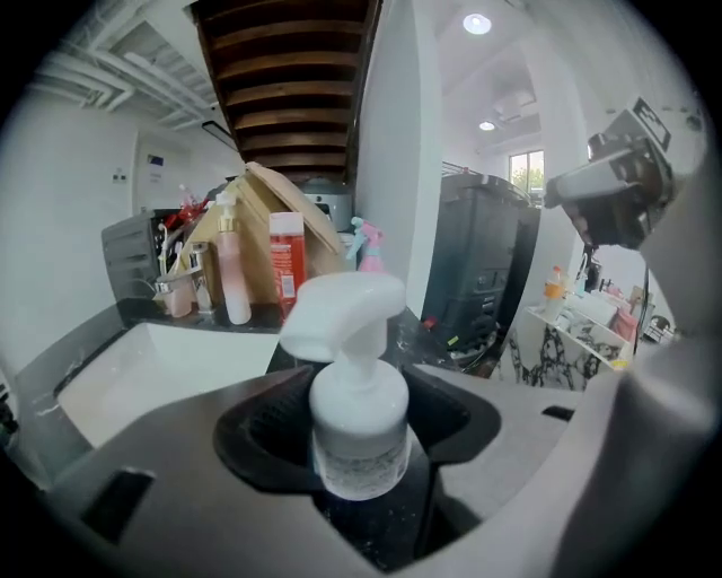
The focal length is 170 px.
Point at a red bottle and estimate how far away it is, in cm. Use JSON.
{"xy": [287, 262], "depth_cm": 26.9}
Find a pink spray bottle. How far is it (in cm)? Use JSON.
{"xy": [371, 248], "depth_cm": 32.8}
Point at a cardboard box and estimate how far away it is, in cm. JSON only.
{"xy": [262, 209], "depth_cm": 29.8}
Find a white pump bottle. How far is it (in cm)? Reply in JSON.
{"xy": [359, 425], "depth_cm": 6.4}
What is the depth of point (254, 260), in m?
0.352
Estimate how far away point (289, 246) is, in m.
0.262
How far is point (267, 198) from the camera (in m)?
0.288
